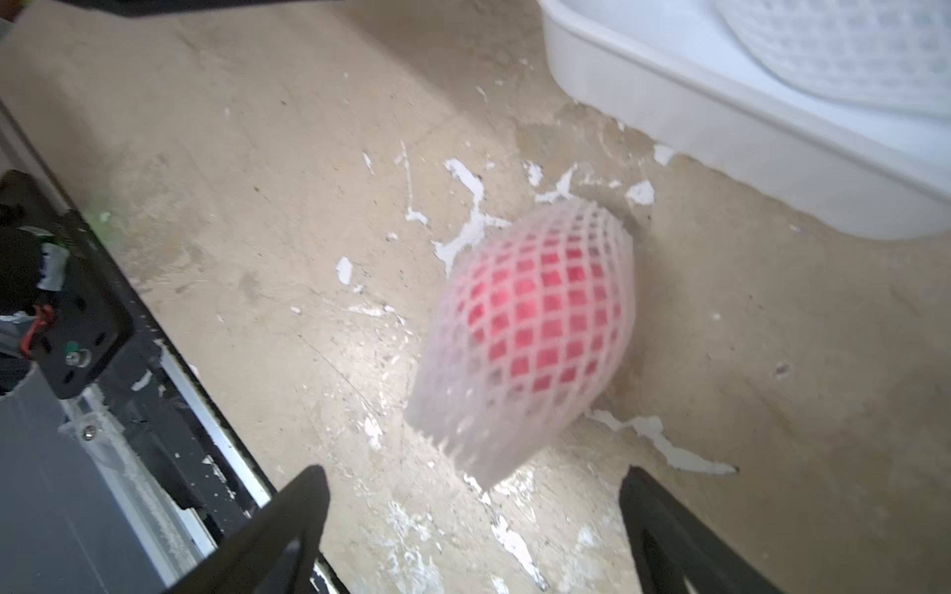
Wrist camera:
To line the hand up with the white tub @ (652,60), how far left or right, and how far up or down?
Answer:
Move the gripper 0.072 m right and 0.107 m up.
How far is it, along the gripper's heading, from the fingertips to the white tub?
Answer:
That'd be 0.101 m.
